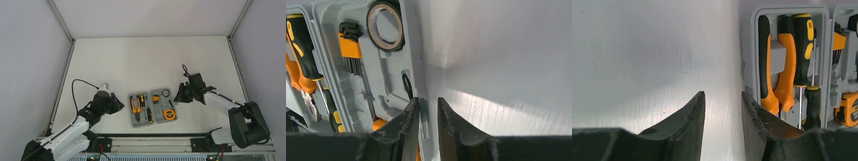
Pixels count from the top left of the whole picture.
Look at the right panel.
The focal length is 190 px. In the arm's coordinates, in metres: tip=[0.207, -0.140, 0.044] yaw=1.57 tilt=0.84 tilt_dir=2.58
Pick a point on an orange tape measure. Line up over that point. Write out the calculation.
Orange tape measure: at (851, 109)
Where the gripper would land: (704, 87)
Offset right in the picture ≈ 0.241 m
Offset up in the picture ≈ -0.066 m
Picture right, in the arm's axes = (cos(yaw), sin(yaw)) = (cos(1.57), sin(1.57)) = (0.001, 1.000)
Picture up, in the arm's axes = (-sin(yaw), cos(yaw)) = (-1.000, 0.001)
Move = offset right × picture right + offset up × picture up = 0.241 × (0.001, 1.000) + (-0.066) × (-1.000, 0.001) = (0.066, 0.241) m
New position = tip + move = (0.207, -0.140) + (0.066, 0.241) = (0.273, 0.101) m
Length of the move = √(0.066² + 0.241²) = 0.250 m
Lined up to begin with (within 0.02 m)? 0.250 ≥ 0.02, so no
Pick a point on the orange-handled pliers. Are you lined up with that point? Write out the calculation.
Orange-handled pliers: at (787, 68)
Where the gripper would land: (704, 87)
Offset right in the picture ≈ 0.093 m
Offset up in the picture ≈ 0.012 m
Picture right, in the arm's axes = (cos(yaw), sin(yaw)) = (cos(1.57), sin(1.57)) = (0.001, 1.000)
Picture up, in the arm's axes = (-sin(yaw), cos(yaw)) = (-1.000, 0.001)
Move = offset right × picture right + offset up × picture up = 0.093 × (0.001, 1.000) + 0.012 × (-1.000, 0.001) = (-0.012, 0.093) m
New position = tip + move = (0.207, -0.140) + (-0.012, 0.093) = (0.195, -0.047) m
Length of the move = √((-0.012)² + 0.093²) = 0.094 m
Lined up (within 0.02 m)? 0.094 ≥ 0.02, so no
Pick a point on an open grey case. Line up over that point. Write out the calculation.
Open grey case: at (787, 7)
Where the gripper would land: (704, 87)
Offset right in the picture ≈ 0.084 m
Offset up in the picture ≈ 0.076 m
Picture right, in the arm's axes = (cos(yaw), sin(yaw)) = (cos(1.57), sin(1.57)) = (0.001, 1.000)
Picture up, in the arm's axes = (-sin(yaw), cos(yaw)) = (-1.000, 0.001)
Move = offset right × picture right + offset up × picture up = 0.084 × (0.001, 1.000) + 0.076 × (-1.000, 0.001) = (-0.076, 0.084) m
New position = tip + move = (0.207, -0.140) + (-0.076, 0.084) = (0.131, -0.056) m
Length of the move = √((-0.076)² + 0.084²) = 0.113 m
Lined up to begin with (within 0.02 m)? 0.113 ≥ 0.02, so no
